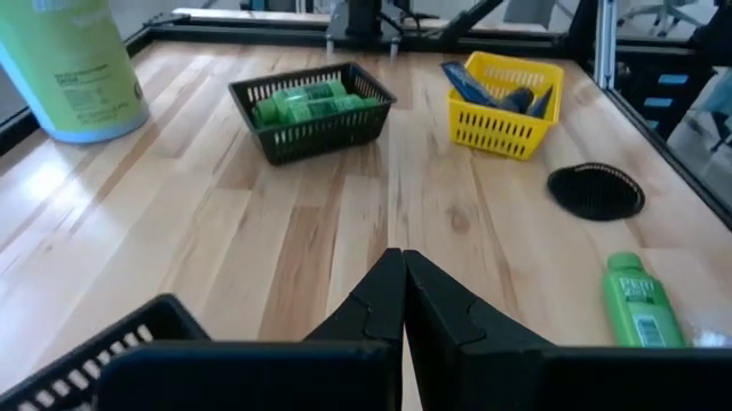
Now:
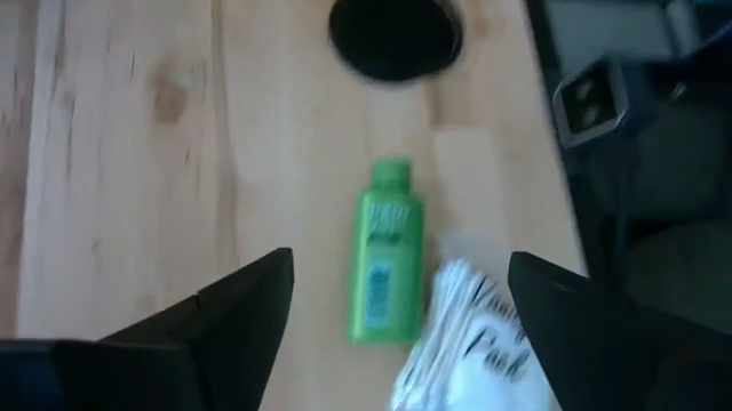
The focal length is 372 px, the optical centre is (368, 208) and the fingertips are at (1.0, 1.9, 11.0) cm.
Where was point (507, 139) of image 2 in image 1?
[709, 256]
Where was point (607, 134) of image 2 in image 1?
out of view
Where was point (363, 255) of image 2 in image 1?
[626, 310]
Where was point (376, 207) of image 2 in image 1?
[625, 280]
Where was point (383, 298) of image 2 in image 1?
[656, 339]
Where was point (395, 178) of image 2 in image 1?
[631, 265]
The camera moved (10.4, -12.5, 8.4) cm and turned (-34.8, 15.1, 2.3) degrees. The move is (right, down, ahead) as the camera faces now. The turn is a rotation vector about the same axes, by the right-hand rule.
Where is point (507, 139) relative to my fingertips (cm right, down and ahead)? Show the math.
In image 1: (709, 256)
Lens distortion: small
Without the rotation = (709, 256) rotated by (34.8, -15.1, -2.3) degrees = (584, 15)
Parallax in y = 15 - 139 = -124 px
Pixels from centre = 15 - 208 = -193 px
Depth = (focal length · move down - pixels from centre · move ahead) / parallax = (372 · (-12.5) - (-193) · 8.4) / (-124) = (-4650 - (-1621.2)) / (-124) = -3028.8 / (-124) = 24.4 cm
Right of the camera = (x - centre x) · depth / focal length = (507 - 368) · 24.4 / 372 = 9.1 cm
Down from the camera = (y - centre y) · depth / focal length = (139 - 208) · 24.4 / 372 = -4.5 cm
Offset = (right, down, depth) - fingertips = (9.1, -4.5, 24.4) - (1.0, 1.9, 11.0) = (8.1, -6.4, 13.4) cm
Would the fingertips close on that exact spot? no
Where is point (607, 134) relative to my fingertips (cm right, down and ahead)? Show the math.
In image 1: out of view, so can't triangulate
Depth by eye ≈ 22.6 cm
Right of the camera ≈ 14.7 cm
Down from the camera ≈ -4.6 cm
Offset = (right, down, depth) - fingertips = (14.7, -4.6, 22.6) - (1.0, 1.9, 11.0) = (13.7, -6.5, 11.6) cm
Would the fingertips close on that exact spot? no
